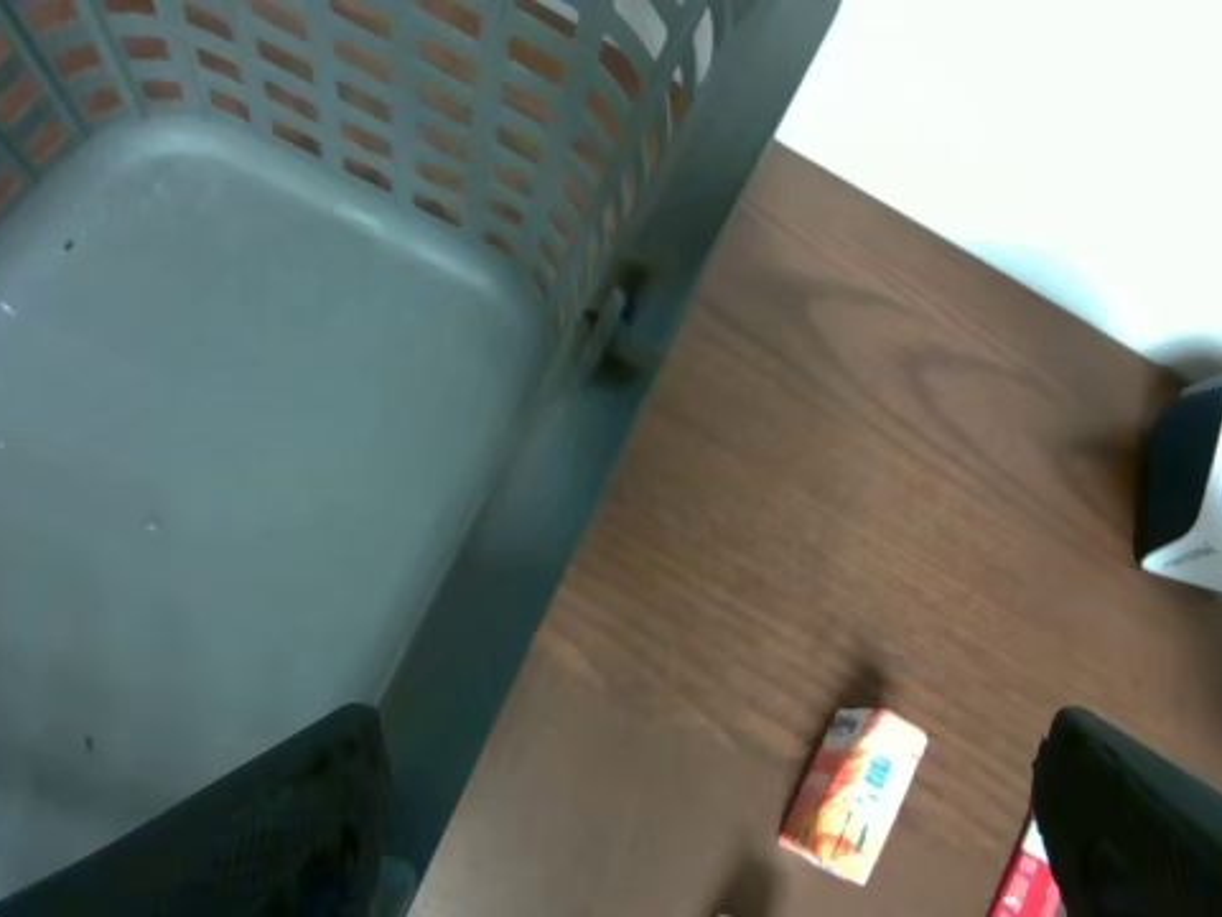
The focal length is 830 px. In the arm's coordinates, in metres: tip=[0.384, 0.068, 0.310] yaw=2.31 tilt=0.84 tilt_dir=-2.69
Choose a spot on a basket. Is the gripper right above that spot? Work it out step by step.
Basket: at (189, 383)
Where the gripper would land: (486, 746)
Offset right in the picture ≈ -0.134 m
Offset up in the picture ≈ 0.136 m
Picture right, in the arm's axes = (cos(yaw), sin(yaw)) = (cos(2.31), sin(2.31)) = (-0.674, 0.739)
Picture up, in the arm's axes = (-sin(yaw), cos(yaw)) = (-0.739, -0.674)
Move = offset right · picture right + offset up · picture up = -0.134 · (-0.674, 0.739) + 0.136 · (-0.739, -0.674) = (-0.010, -0.191) m
Target = tip + move = (0.384, 0.068) + (-0.010, -0.191) = (0.374, -0.123) m
Distance to move = √((-0.010)² + (-0.191)²) = 0.191 m
Lined up (within 0.02 m)? 0.191 ≥ 0.02, so no
